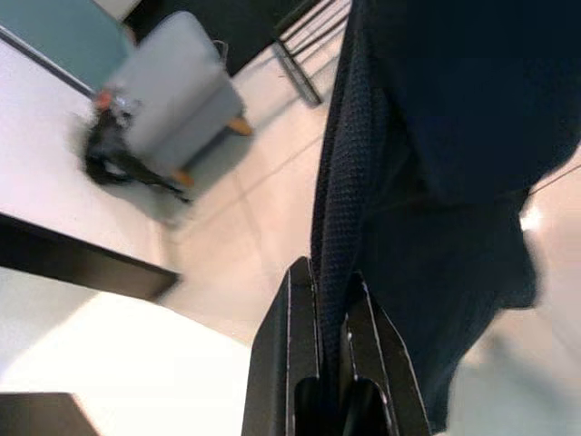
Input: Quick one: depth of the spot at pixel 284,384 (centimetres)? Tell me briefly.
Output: Looks like 6.4 cm.
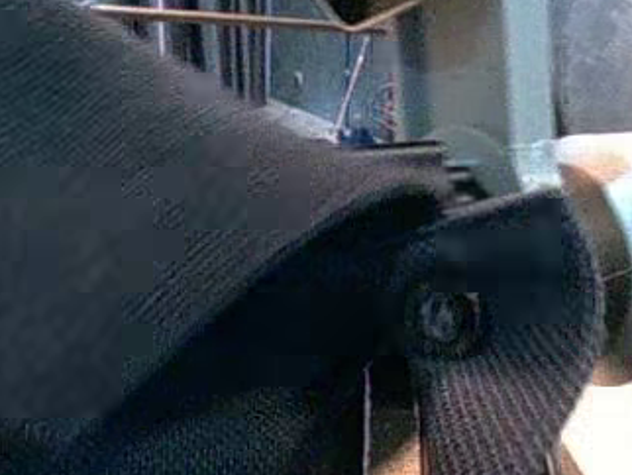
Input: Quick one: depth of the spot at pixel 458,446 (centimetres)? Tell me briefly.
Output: Looks like 7.4 cm.
